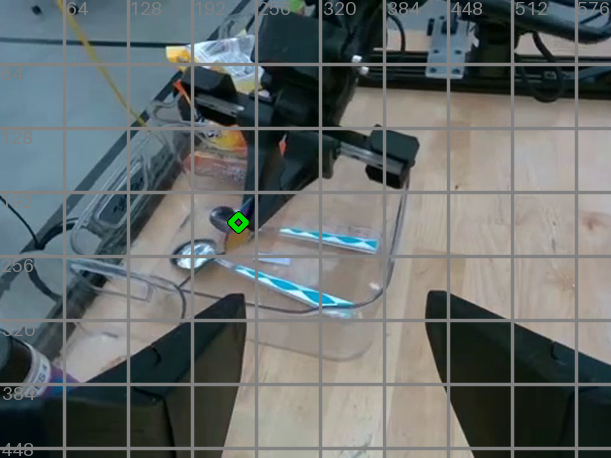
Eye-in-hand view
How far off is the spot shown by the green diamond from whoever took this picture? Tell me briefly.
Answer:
Depth: 30.1 centimetres.
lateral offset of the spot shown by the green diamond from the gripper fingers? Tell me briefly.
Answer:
About 5.2 centimetres left.
